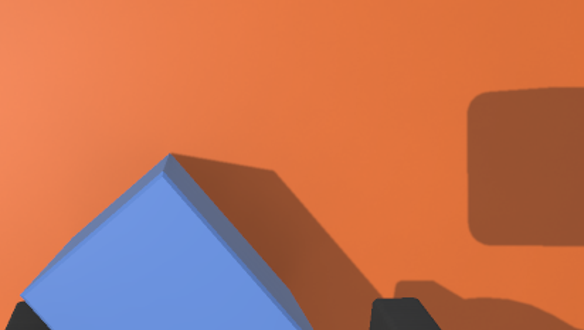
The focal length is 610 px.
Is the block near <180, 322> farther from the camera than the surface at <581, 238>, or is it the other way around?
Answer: surface at <581, 238>
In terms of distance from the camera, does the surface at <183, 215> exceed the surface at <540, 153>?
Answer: no
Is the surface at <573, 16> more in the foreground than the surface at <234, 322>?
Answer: no
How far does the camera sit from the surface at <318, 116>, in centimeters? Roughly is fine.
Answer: 16
